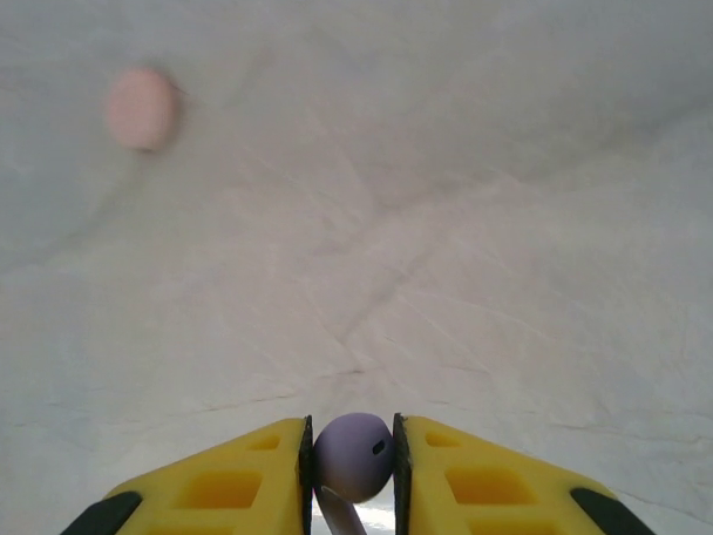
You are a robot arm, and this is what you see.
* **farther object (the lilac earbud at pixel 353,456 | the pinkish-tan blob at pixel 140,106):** pinkish-tan blob
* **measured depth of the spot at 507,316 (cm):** 20.0
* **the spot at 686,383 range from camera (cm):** 17.5
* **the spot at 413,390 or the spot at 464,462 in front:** spot at 464,462
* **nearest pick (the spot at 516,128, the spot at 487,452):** spot at 487,452
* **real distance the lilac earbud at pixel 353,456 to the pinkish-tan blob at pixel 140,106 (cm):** 25.6
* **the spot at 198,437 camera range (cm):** 26.9
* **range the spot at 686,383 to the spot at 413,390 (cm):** 10.7
